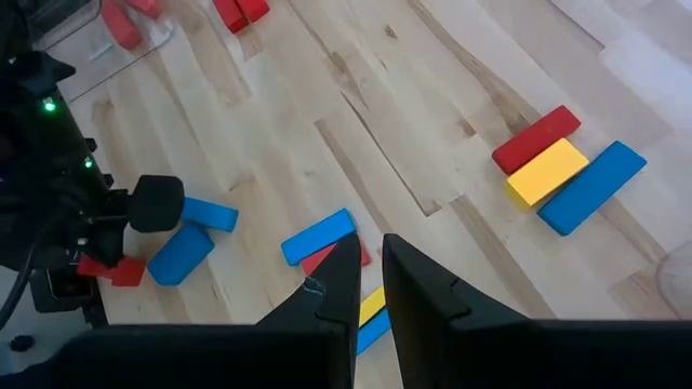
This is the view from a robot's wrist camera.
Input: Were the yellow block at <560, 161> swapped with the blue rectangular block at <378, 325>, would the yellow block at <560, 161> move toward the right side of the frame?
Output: No.
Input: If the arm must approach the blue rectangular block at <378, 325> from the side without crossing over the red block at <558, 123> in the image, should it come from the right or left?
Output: Left.
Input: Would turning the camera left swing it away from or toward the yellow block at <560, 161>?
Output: Away from.
